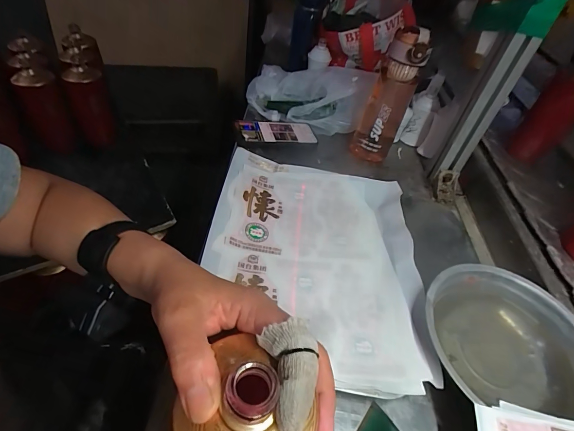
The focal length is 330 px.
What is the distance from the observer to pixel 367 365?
362 millimetres

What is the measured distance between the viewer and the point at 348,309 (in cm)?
41.9

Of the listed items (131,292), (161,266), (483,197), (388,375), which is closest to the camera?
(161,266)

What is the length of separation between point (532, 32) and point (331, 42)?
440 millimetres

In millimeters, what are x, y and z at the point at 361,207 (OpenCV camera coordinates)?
(126, -14, 561)

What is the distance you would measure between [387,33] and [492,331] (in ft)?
2.154

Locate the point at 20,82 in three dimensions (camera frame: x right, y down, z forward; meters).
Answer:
(-0.573, -0.286, 0.704)

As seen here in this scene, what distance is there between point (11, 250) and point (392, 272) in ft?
1.459

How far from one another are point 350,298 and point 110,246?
289 millimetres

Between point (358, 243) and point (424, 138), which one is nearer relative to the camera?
point (358, 243)

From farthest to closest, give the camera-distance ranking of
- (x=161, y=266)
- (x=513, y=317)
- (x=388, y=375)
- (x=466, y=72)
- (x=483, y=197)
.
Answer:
(x=466, y=72)
(x=483, y=197)
(x=513, y=317)
(x=388, y=375)
(x=161, y=266)

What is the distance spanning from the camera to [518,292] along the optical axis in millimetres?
443

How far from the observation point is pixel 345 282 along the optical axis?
449 mm

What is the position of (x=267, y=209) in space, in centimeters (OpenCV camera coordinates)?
(-3.1, -0.9, 52.6)

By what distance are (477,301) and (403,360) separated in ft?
0.517

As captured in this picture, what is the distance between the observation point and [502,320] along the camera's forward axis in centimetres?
44.3

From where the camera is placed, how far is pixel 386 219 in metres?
0.536

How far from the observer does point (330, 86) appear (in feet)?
2.430

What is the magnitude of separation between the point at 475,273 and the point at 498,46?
0.343 metres

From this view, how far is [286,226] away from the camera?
514 millimetres

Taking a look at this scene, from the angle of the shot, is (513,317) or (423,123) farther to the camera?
(423,123)

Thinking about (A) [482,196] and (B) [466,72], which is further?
(B) [466,72]

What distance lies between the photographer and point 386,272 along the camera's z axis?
46.7cm
